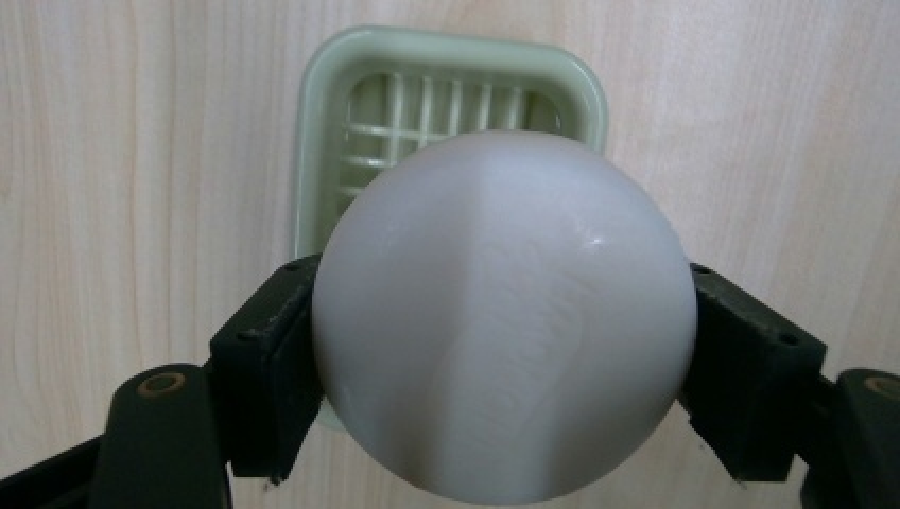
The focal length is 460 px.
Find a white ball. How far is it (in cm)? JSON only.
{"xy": [504, 302], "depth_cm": 6.9}
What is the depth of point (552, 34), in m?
0.15
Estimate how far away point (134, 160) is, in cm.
16.6
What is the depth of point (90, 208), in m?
0.17
